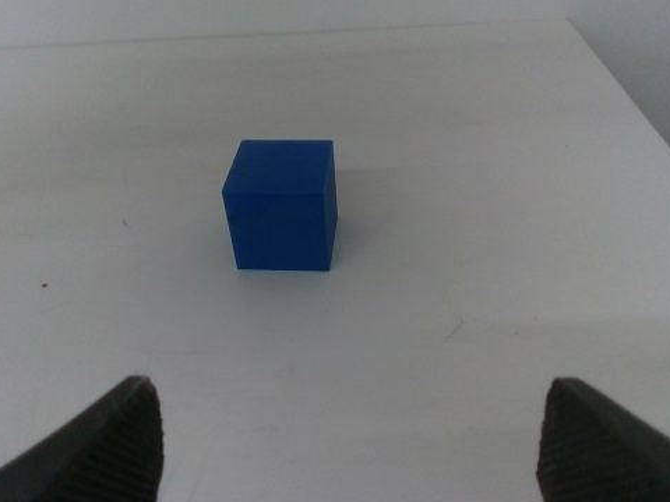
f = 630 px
Prompt: closest to cam between the point at (577, 124) and the point at (3, 377)?
Options: the point at (3, 377) | the point at (577, 124)
Response: the point at (3, 377)

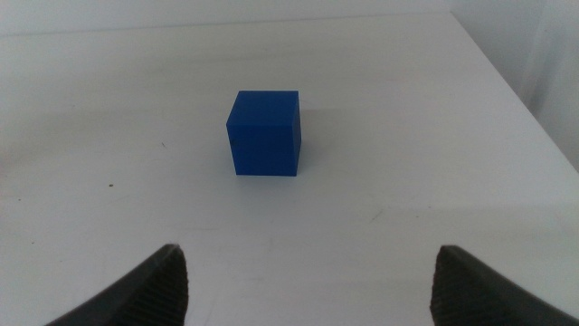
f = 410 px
Prompt: closest to cam between the point at (209, 18) and the point at (278, 94)?
Options: the point at (278, 94) | the point at (209, 18)
Response: the point at (278, 94)

